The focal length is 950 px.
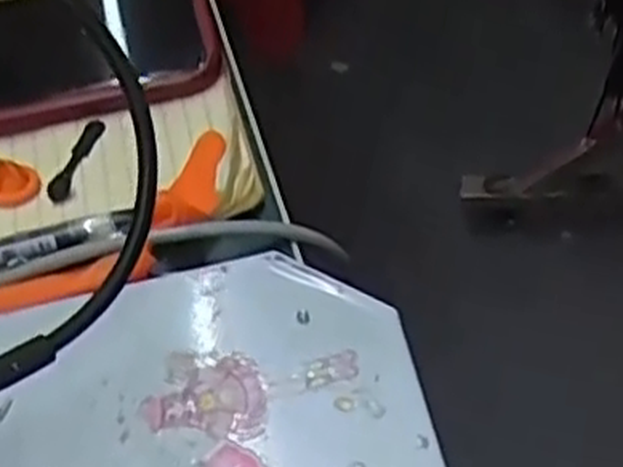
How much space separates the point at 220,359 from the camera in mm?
308

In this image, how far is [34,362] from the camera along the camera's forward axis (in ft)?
0.870

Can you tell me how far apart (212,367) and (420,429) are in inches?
2.76

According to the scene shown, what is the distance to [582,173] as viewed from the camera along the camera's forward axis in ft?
3.609

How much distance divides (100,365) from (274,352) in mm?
57

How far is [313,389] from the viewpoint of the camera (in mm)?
300

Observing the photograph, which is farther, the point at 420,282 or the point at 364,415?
the point at 420,282

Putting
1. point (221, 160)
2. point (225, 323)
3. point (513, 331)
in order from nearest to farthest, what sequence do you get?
point (225, 323), point (221, 160), point (513, 331)

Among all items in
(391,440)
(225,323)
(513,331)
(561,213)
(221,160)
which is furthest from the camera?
(513,331)

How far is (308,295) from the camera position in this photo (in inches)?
12.52

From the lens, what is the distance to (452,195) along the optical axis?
129.0 cm

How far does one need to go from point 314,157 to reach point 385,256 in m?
0.226

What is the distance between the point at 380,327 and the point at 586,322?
3.448 ft

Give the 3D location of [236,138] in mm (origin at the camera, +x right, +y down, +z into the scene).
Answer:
(-30, -38, 382)

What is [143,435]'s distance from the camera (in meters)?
0.296

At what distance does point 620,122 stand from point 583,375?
1.584 feet

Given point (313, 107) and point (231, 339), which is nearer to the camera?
point (231, 339)

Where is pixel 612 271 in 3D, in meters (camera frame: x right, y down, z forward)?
(0.395, 0.049, 1.229)

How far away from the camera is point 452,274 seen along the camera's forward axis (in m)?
1.427

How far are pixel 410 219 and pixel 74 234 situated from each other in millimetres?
1016

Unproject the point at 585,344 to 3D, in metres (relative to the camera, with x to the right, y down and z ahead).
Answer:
(0.389, 0.158, 1.331)

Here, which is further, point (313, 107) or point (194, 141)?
point (313, 107)

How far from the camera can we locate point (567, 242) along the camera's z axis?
1.191 metres
